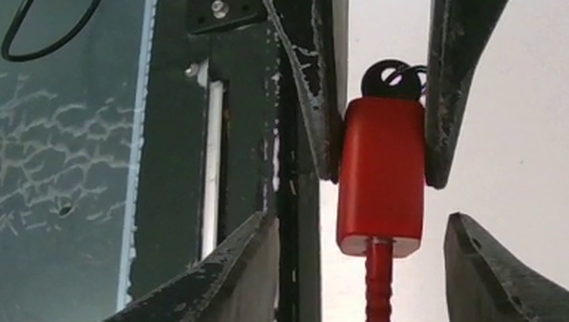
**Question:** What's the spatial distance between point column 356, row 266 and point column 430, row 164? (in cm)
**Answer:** I get 27.2 cm.

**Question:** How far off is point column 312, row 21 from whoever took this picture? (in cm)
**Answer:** Looks like 11.8 cm.

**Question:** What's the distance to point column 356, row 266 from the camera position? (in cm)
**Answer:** Approximately 40.4 cm.

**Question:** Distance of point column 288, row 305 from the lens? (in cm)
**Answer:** Estimated at 42.1 cm.

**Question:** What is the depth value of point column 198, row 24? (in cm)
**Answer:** That's 52.3 cm.

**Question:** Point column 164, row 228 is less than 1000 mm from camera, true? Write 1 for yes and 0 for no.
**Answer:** 1

